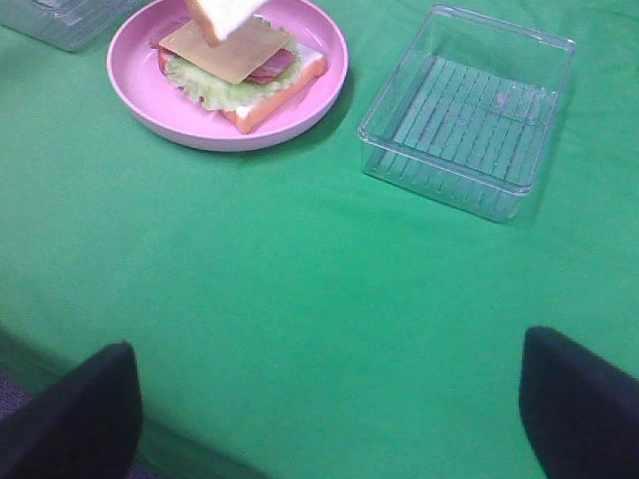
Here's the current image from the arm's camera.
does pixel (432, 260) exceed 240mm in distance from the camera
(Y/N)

Y

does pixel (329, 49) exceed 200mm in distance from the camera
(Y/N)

Y

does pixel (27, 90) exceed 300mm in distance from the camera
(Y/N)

Y

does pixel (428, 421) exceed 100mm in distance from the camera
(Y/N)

Y

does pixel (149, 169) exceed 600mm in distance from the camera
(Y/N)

N

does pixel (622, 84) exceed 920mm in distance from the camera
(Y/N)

N

